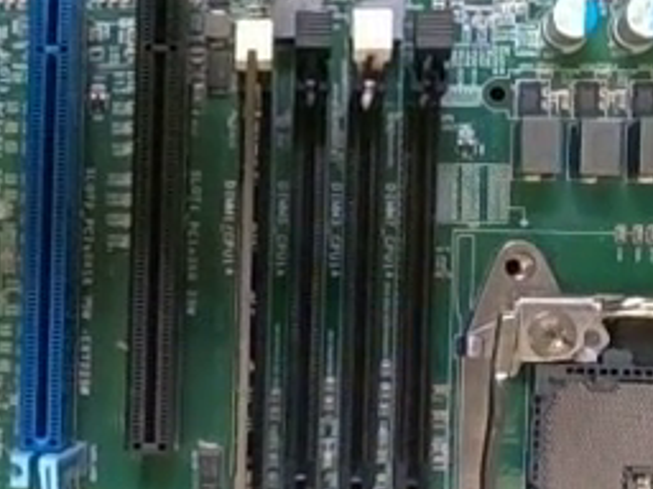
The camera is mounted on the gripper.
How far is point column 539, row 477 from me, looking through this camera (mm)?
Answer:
193 mm
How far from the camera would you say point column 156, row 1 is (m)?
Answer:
0.188 m
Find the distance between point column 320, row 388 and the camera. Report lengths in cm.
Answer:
19.1 cm
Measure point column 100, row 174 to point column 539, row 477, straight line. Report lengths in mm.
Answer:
101 mm
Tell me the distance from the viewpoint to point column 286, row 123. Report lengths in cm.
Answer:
19.4 cm
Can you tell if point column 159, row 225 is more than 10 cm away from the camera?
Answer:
Yes
